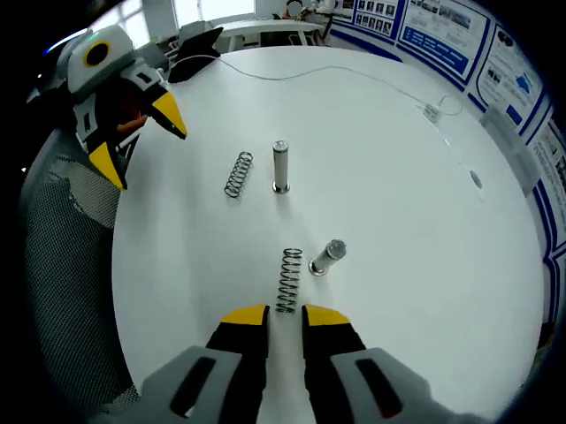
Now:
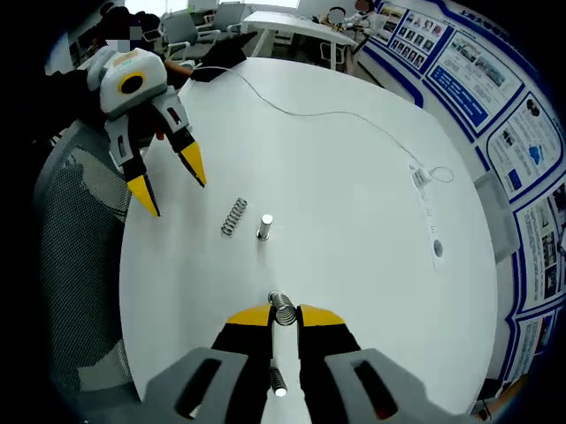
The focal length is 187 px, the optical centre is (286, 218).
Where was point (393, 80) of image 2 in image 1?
[368, 54]
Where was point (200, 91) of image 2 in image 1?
[181, 88]
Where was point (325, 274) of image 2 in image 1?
[373, 218]
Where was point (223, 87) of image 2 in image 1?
[203, 79]
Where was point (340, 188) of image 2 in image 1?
[355, 127]
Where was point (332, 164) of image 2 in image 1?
[337, 108]
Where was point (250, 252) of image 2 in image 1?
[269, 210]
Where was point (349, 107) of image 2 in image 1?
[335, 66]
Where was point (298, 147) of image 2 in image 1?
[296, 101]
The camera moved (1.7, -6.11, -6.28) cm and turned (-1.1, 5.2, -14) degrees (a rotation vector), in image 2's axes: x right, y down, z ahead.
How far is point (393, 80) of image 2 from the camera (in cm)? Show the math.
In image 1: (368, 54)
Lens distortion: too large to triangulate
Estimated depth ≈ 205.9 cm
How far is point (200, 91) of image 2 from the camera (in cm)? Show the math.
In image 1: (181, 88)
Lens distortion: too large to triangulate
Estimated depth ≈ 34.5 cm
